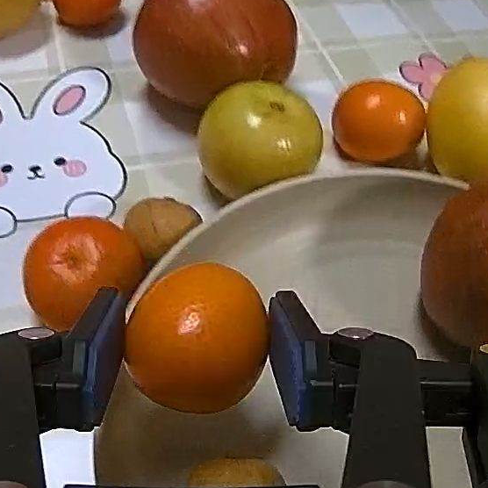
<question>In relation to the small orange located at x=197, y=333, is the tangerine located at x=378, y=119 right or left in the image?</question>
<answer>right</answer>
<question>From the camera's view, to reach the apple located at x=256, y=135, which way must the tangerine travel horizontally?</question>
<answer>left</answer>
<question>Does the apple measure less than 0.02m in width?</question>
<answer>no</answer>
<question>If the apple stays put, does the small orange located at x=197, y=333 need a nudge closer to the camera or farther from the camera to meet it?</question>
<answer>farther</answer>
